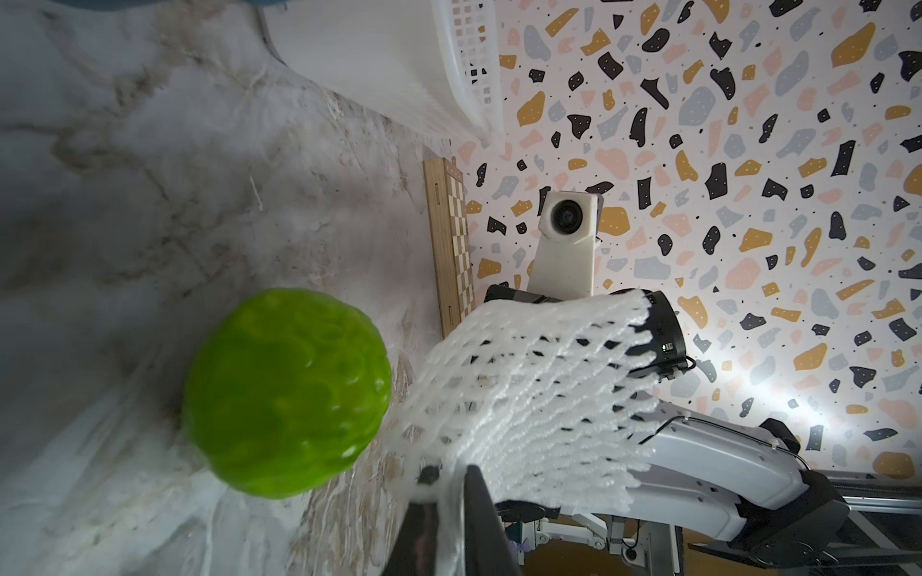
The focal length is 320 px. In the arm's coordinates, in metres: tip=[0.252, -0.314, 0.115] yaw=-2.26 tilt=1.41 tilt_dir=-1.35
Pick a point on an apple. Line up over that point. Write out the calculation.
Apple: at (283, 393)
Where the gripper would land: (300, 480)
Error right in the picture ≈ -0.017 m
Error up in the picture ≈ 0.024 m
Picture right, in the arm's axes = (cos(yaw), sin(yaw)) = (cos(-2.26), sin(-2.26)) = (-0.636, -0.772)
Picture up, in the arm's axes = (-sin(yaw), cos(yaw)) = (0.772, -0.636)
Move = error right * picture right + error up * picture up = -0.017 * (-0.636, -0.772) + 0.024 * (0.772, -0.636) = (0.029, -0.002) m
Target = tip + move = (0.252, -0.314) + (0.029, -0.002) = (0.281, -0.316) m
Distance to move = sqrt(0.029^2 + (-0.002)^2) = 0.029 m
Lined up to begin with (within 0.02 m)? 0.029 >= 0.02, so no
